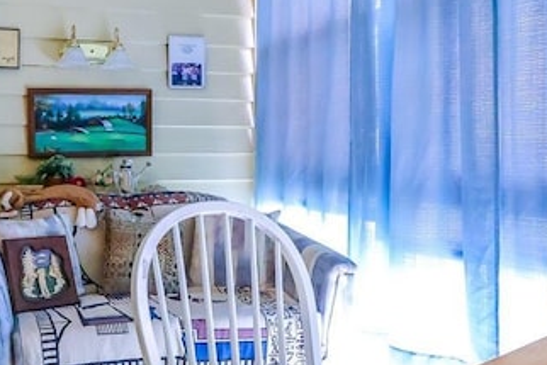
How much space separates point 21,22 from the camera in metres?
3.50

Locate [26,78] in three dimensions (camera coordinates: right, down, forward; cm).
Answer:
(-140, -58, 353)

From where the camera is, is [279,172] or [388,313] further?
[279,172]

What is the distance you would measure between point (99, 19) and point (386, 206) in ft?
6.62

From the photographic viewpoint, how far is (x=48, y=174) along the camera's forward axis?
3417 millimetres

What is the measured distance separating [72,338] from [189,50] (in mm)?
2122

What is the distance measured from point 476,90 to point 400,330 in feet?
3.26

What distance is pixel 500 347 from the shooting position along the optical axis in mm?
2311

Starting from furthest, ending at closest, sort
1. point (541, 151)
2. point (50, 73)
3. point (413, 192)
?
point (50, 73) > point (413, 192) > point (541, 151)

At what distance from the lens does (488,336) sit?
234 centimetres

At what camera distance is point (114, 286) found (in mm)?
3060

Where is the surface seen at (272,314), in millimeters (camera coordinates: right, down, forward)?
(-11, 519, 2628)

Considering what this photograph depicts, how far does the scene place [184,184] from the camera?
403 cm

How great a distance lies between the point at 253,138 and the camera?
13.8 feet

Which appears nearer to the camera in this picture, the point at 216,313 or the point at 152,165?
the point at 216,313

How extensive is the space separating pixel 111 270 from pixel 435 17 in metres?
1.81

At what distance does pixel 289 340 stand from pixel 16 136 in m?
1.95

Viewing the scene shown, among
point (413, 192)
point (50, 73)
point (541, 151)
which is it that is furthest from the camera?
point (50, 73)

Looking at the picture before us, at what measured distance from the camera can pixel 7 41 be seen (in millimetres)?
3453

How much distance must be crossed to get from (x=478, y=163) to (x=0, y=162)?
99.0 inches

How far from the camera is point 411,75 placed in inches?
103

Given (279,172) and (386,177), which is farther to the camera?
(279,172)

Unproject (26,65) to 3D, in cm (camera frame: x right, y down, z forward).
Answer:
(-139, -66, 353)
